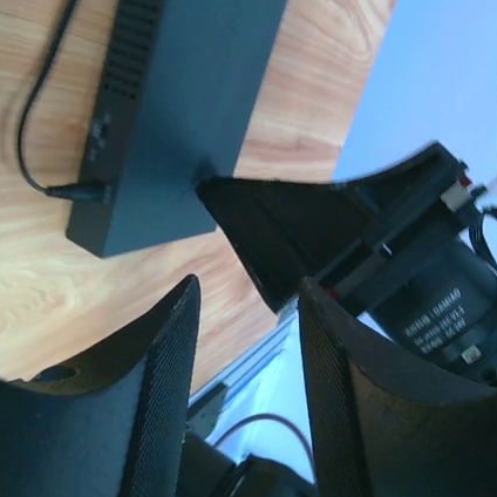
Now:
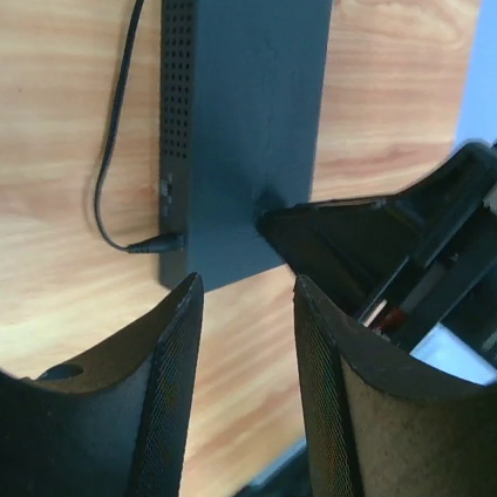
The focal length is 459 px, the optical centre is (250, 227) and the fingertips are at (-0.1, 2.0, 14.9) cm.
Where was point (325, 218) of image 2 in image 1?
[274, 193]
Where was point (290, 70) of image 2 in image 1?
[246, 34]
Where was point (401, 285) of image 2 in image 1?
[342, 269]
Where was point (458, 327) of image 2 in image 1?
[384, 313]
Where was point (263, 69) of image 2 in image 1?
[226, 27]
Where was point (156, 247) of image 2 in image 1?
[79, 194]
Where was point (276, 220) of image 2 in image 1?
[219, 188]
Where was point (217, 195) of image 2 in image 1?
[156, 149]
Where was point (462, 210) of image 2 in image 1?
[418, 203]
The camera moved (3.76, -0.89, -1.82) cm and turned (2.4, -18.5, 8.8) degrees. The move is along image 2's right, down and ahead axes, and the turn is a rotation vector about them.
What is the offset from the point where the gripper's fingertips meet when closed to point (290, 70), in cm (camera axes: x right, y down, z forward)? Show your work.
Match in image 1: (246, 34)
Lens distortion: small
With the camera's turn undone = (246, 34) rotated by (-2.4, 18.5, -8.8) degrees = (368, 40)
Shift in x = 368 - 290 = 78 px
Pixels from centre = 368 - 250 = 118 px
Depth = (focal length * move right - pixels from centre * move ahead) / shift = (459 * 3.76 - 118 * (-1.82)) / 78 = (1725.84 - (-214.76)) / 78 = 1940.6 / 78 = 24.9 cm
Right of the camera = (x - centre x) * depth / focal length = (290 - 250) * 24.9 / 459 = 2.2 cm
Down from the camera = (y - centre y) * depth / focal length = (70 - 227) * 24.9 / 459 = -8.5 cm
From the fingertips = (right, down, depth) - fingertips = (2.2, -8.5, 24.9) - (-0.1, 2.0, 14.9) = (2.3, -10.5, 10.0) cm
Between the fingers? no
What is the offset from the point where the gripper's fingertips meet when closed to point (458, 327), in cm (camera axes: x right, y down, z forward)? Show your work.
Match in image 1: (384, 313)
Lens distortion: small
With the camera's turn undone = (384, 313) rotated by (-2.4, 18.5, -8.8) degrees = (587, 312)
Shift in x = 587 - 458 = 129 px
Pixels from centre = 587 - 250 = 337 px
Depth = (focal length * move right - pixels from centre * move ahead) / shift = (459 * 3.76 - 337 * (-1.82)) / 129 = (1725.84 - (-613.34)) / 129 = 2339.18 / 129 = 18.1 cm
Right of the camera = (x - centre x) * depth / focal length = (458 - 250) * 18.1 / 459 = 8.2 cm
Down from the camera = (y - centre y) * depth / focal length = (327 - 227) * 18.1 / 459 = 3.9 cm
From the fingertips = (right, down, depth) - fingertips = (8.2, 3.9, 18.1) - (-0.1, 2.0, 14.9) = (8.3, 1.9, 3.2) cm
Between the fingers? no
